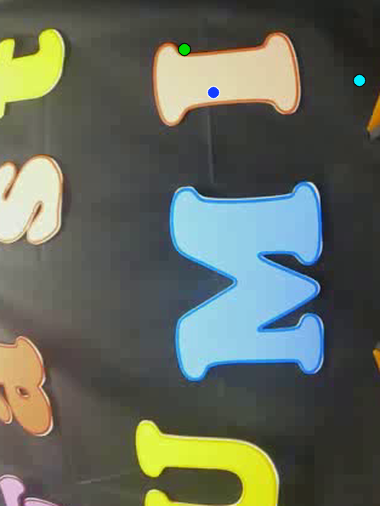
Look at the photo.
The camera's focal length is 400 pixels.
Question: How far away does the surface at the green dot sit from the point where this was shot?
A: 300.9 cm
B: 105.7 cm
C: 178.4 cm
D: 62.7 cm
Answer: D

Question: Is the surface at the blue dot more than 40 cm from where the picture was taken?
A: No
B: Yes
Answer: B

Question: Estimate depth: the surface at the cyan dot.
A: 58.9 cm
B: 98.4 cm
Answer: A

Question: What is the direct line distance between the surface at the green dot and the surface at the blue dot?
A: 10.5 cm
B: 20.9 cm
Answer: A

